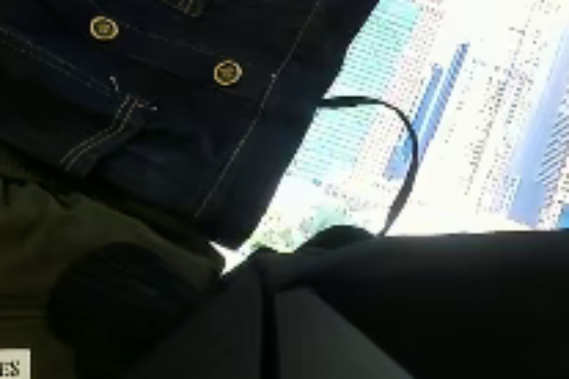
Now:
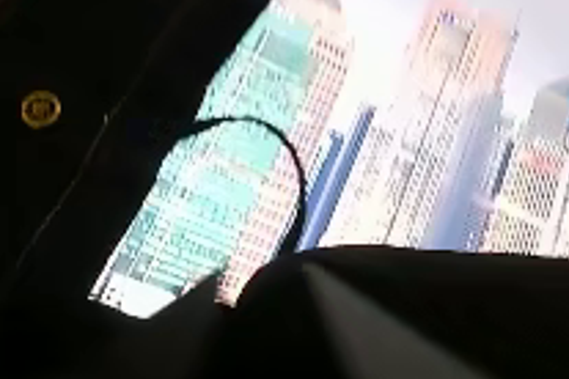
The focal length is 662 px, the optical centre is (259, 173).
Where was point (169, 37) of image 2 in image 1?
[315, 15]
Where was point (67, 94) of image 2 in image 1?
[243, 63]
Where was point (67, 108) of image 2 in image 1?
[243, 73]
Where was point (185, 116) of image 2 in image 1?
[331, 75]
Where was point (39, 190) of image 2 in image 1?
[229, 132]
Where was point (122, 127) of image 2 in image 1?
[285, 85]
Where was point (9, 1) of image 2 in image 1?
[196, 0]
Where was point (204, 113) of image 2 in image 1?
[346, 72]
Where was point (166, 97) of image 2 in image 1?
[316, 61]
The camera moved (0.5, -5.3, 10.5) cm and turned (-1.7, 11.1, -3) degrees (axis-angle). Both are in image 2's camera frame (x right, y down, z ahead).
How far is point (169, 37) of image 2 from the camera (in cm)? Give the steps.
In image 1: (315, 15)
Lens distortion: small
With the camera's turn undone = (315, 15) rotated by (1.7, -11.1, 3) degrees = (195, -6)
Disparity in y = -6 − 37 = -43 px
Pixels from centre = -6 − 173 = -179 px
Depth = (focal length × move down − pixels from centre × move ahead) ÷ disparity = (662 × (-5.3) − (-179) × 10.5) ÷ (-43) = (-3508.6 − (-1879.5)) ÷ (-43) = -1629.1 ÷ (-43) = 37.9 cm
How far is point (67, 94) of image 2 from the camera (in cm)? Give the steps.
In image 1: (243, 63)
Lens distortion: small
With the camera's turn undone = (243, 63) rotated by (1.7, -11.1, 3) degrees = (119, 36)
Disparity in y = 36 − 94 = -58 px
Pixels from centre = 36 − 173 = -137 px
Depth = (focal length × move down − pixels from centre × move ahead) ÷ disparity = (662 × (-5.3) − (-137) × 10.5) ÷ (-58) = (-3508.6 − (-1438.5)) ÷ (-58) = -2070.1 ÷ (-58) = 35.7 cm
